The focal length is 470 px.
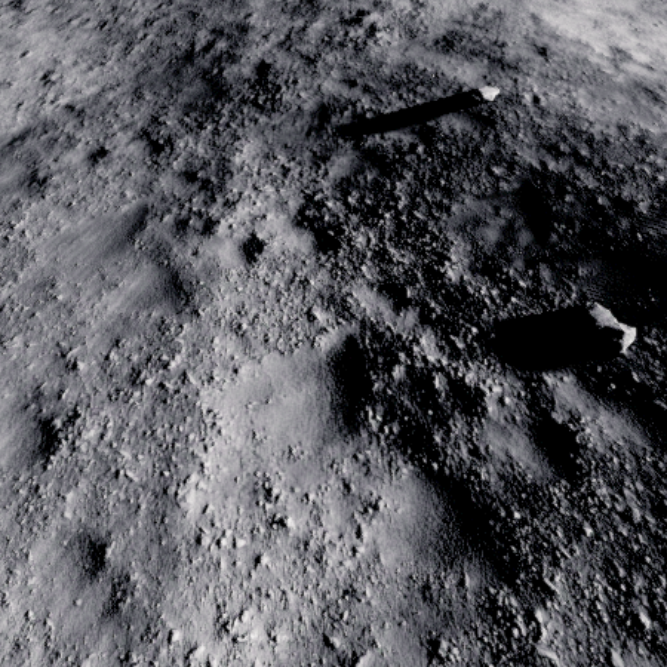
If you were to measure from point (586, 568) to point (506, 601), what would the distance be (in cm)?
68

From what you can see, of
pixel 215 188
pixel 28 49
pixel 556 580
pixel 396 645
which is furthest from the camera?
pixel 28 49

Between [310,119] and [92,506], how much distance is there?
7444 mm

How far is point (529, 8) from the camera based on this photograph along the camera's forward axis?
1215 cm

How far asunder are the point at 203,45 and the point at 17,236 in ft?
22.9

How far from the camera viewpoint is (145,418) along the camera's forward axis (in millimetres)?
4496

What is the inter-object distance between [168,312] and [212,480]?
225 cm

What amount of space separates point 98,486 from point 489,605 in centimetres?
326

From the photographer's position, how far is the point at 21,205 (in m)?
7.07

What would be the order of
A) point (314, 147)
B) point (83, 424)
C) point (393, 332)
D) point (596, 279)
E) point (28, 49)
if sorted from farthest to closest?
point (28, 49)
point (314, 147)
point (596, 279)
point (393, 332)
point (83, 424)

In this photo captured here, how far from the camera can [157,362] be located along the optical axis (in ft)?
16.3

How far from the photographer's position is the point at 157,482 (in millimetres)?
4067

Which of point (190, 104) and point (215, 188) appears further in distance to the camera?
point (190, 104)

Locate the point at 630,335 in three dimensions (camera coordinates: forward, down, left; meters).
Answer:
(5.31, 0.01, -3.05)

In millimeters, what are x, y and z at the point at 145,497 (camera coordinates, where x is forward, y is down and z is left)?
(3980, 1406, 1625)

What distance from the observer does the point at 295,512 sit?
3995mm

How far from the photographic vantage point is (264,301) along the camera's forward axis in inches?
221

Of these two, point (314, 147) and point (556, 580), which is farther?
point (314, 147)

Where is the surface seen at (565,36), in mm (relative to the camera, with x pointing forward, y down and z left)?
(10831, -6569, -5044)

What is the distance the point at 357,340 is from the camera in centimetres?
533

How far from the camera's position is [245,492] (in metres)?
4.05

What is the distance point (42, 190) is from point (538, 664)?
340 inches
